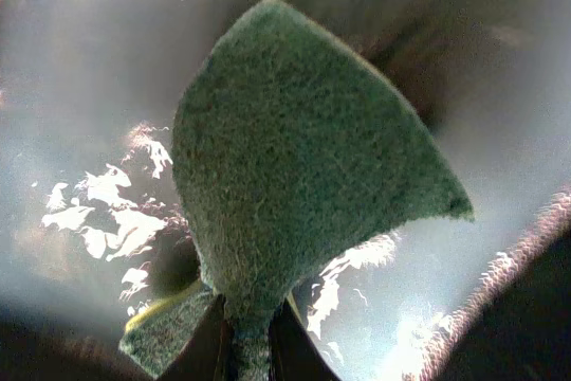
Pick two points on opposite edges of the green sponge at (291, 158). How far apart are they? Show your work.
Real span ≈ 5.8 cm
Edge pixels: (225, 35), (342, 251)
Span in the image = sqrt((342 - 225)^2 + (251 - 35)^2) = 246 px
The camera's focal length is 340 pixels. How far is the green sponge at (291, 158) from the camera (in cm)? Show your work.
Depth = focal length * real span / span in the image = 340 * 5.8 / 246 = 8.0 cm
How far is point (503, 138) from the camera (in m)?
0.092
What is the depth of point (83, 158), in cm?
10.8
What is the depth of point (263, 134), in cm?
7.8
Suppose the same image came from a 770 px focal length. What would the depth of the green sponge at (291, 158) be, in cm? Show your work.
Depth = focal length * real span / span in the image = 770 * 5.8 / 246 = 18.2 cm
